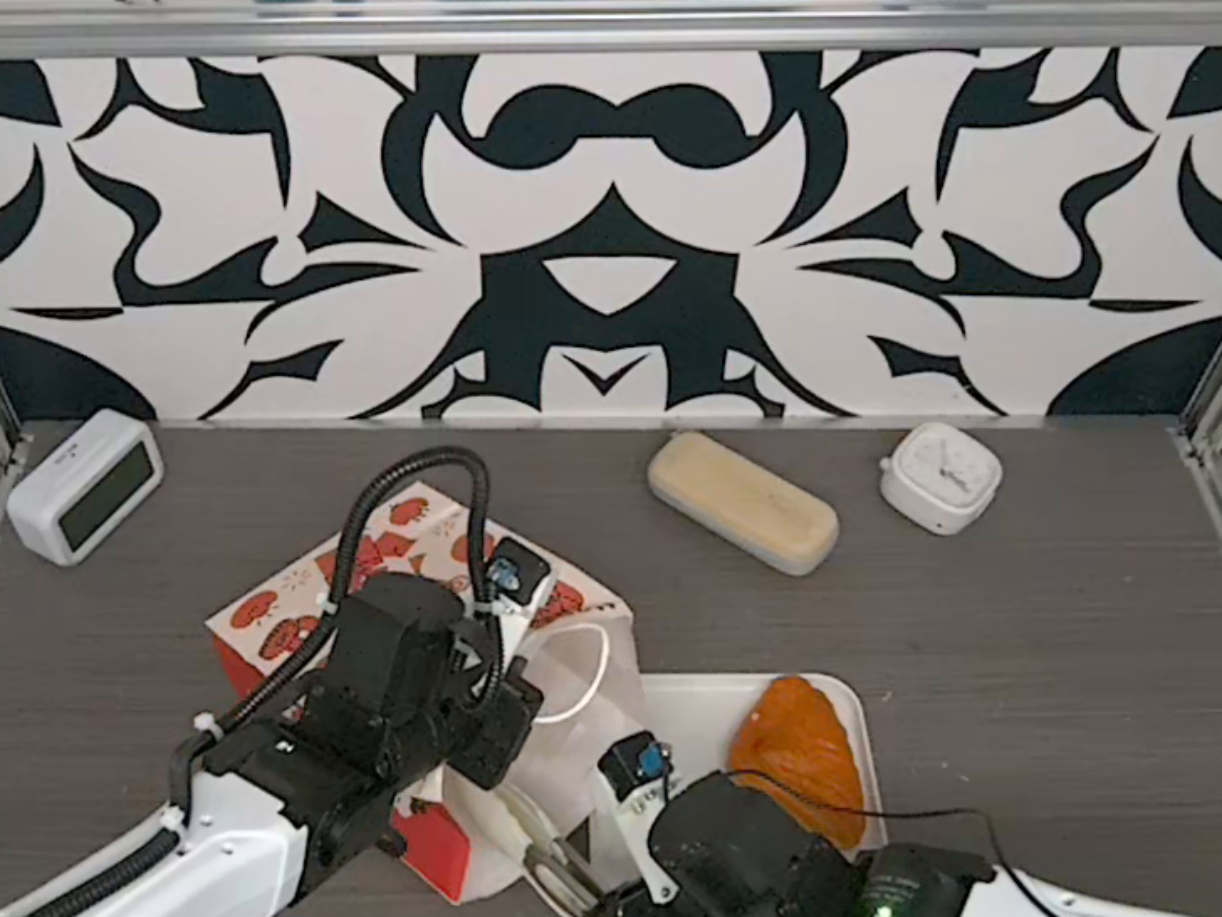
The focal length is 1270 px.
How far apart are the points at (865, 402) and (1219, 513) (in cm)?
35.0
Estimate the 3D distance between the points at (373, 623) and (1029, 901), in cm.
33.2
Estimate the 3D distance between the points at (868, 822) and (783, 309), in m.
0.487
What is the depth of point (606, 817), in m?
0.746
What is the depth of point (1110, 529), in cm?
118.8
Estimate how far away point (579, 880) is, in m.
0.821
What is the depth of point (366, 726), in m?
0.652
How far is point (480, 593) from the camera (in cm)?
72.8
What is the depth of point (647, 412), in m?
1.264
